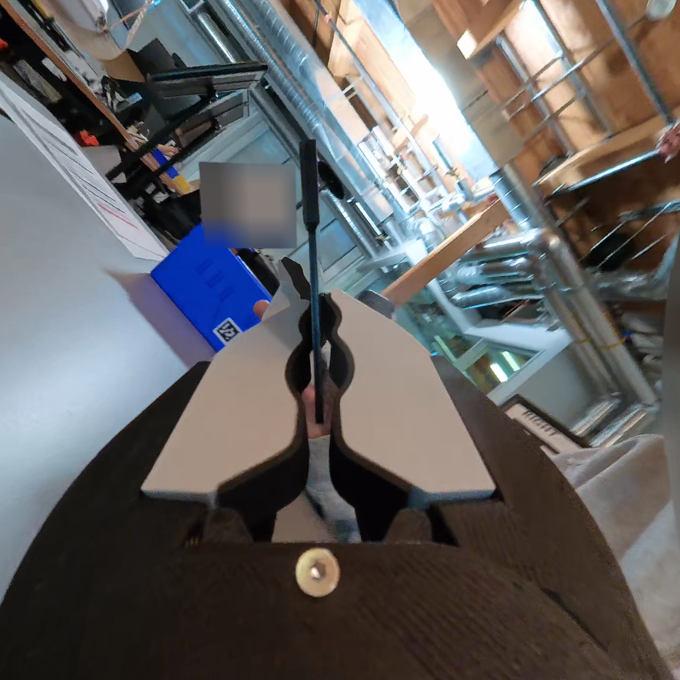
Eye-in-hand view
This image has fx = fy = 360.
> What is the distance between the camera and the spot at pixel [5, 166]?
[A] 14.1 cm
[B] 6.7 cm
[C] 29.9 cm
[C]
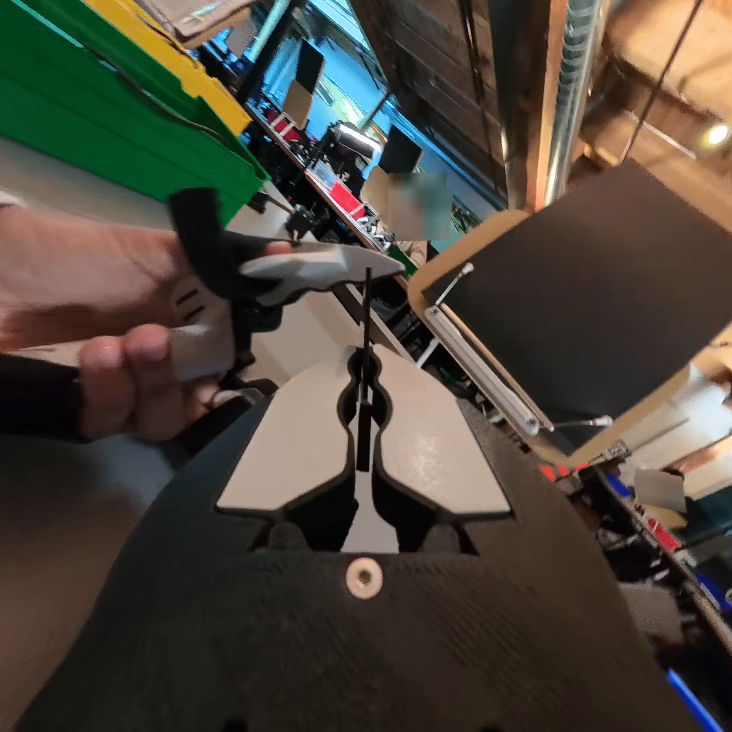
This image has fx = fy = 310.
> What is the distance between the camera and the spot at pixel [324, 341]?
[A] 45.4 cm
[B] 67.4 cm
[A]
